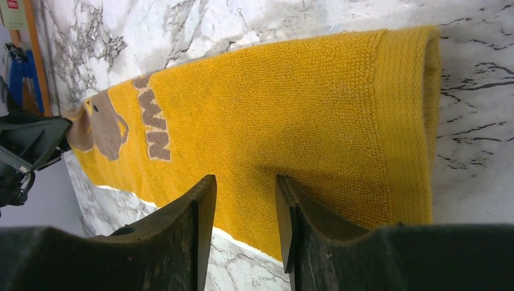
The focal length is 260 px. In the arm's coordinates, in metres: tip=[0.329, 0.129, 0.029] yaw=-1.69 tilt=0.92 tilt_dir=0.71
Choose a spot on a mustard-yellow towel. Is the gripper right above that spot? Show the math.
Mustard-yellow towel: at (311, 109)
Going straight down, the gripper lands at: (258, 174)
Error right in the image ≈ 0.034 m
Error up in the image ≈ 0.043 m
Image right, in the arm's axes = (cos(yaw), sin(yaw)) = (cos(-1.69), sin(-1.69)) = (-0.119, -0.993)
Image up, in the arm's axes = (-sin(yaw), cos(yaw)) = (0.993, -0.119)
Move = error right × image right + error up × image up = 0.034 × (-0.119, -0.993) + 0.043 × (0.993, -0.119) = (0.039, -0.039) m
Goal = tip + move = (0.329, 0.129) + (0.039, -0.039) = (0.368, 0.090) m
Distance to move = √(0.039² + (-0.039)²) = 0.055 m
Lined up (within 0.02 m)? 0.055 ≥ 0.02, so no
